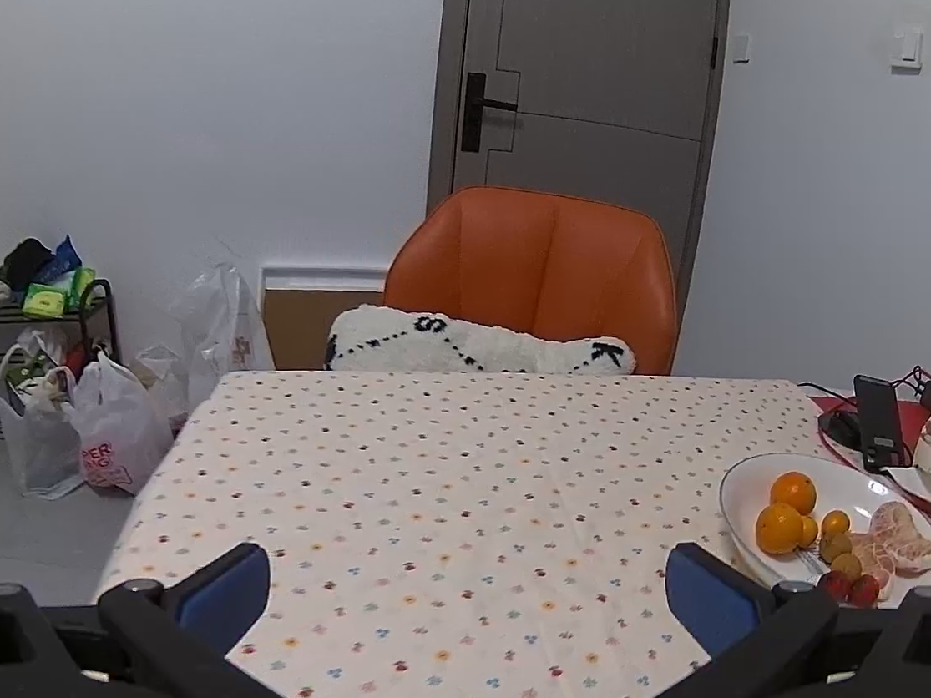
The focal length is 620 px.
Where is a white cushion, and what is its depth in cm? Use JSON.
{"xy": [478, 346], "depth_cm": 92.7}
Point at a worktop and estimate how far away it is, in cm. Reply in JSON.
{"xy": [461, 479], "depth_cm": 50.0}
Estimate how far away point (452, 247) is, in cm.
99.6
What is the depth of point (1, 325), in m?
1.620
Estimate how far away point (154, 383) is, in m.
1.576
